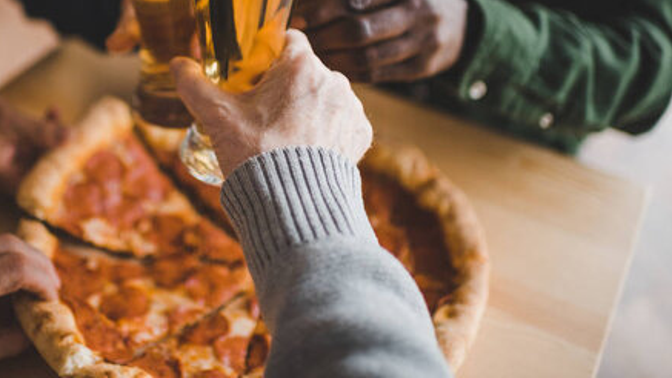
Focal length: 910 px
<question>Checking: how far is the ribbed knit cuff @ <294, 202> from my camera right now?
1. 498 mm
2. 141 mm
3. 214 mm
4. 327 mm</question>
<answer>1. 498 mm</answer>
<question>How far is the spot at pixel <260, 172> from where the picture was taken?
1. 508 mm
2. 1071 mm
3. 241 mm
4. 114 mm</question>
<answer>1. 508 mm</answer>
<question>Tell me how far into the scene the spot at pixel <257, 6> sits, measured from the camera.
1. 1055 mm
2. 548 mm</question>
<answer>2. 548 mm</answer>
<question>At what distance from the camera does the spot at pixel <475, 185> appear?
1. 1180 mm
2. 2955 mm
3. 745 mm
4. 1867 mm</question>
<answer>3. 745 mm</answer>
